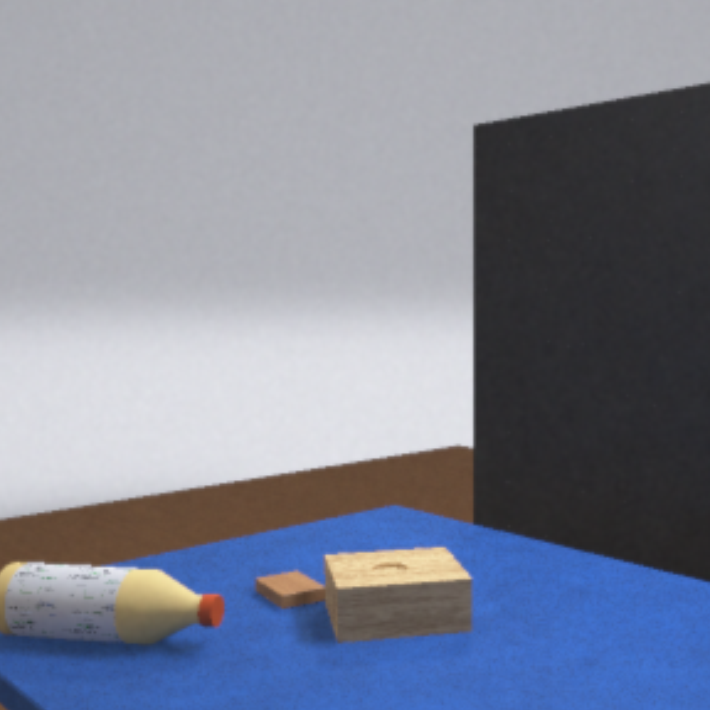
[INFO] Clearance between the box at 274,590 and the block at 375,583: 0.4 in
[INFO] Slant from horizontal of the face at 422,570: 1 degree
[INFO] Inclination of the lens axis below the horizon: 4 degrees
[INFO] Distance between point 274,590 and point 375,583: 6.1 in
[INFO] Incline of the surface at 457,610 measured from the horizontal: 90 degrees
